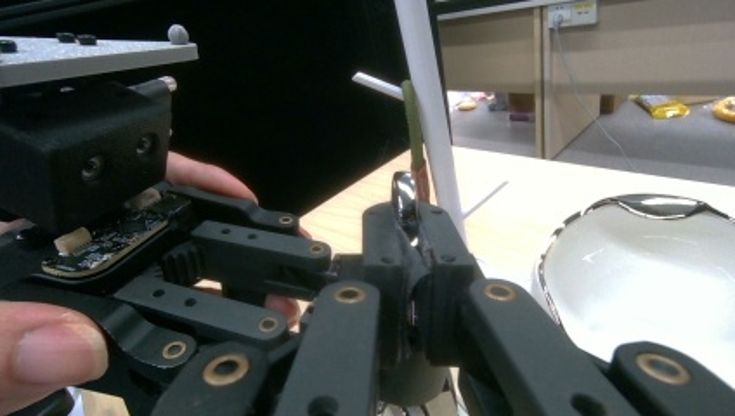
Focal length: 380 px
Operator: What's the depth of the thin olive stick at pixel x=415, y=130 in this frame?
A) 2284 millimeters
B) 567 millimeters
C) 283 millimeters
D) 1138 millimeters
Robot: C
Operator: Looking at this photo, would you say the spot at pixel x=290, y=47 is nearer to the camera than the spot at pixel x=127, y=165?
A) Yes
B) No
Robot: B
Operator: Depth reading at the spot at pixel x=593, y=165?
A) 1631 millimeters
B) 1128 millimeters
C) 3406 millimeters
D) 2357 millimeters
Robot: A
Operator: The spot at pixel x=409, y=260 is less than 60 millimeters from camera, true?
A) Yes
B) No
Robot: B
